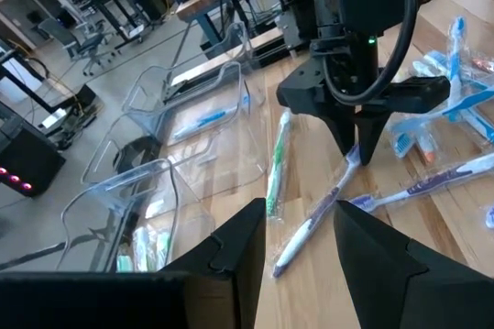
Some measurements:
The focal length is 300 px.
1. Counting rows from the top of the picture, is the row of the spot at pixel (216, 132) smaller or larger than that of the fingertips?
smaller
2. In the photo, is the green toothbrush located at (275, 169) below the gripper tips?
no
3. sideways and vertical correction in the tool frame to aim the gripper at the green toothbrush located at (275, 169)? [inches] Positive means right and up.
-0.4, -3.3
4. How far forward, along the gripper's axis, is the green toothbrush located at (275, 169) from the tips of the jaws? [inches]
11.0
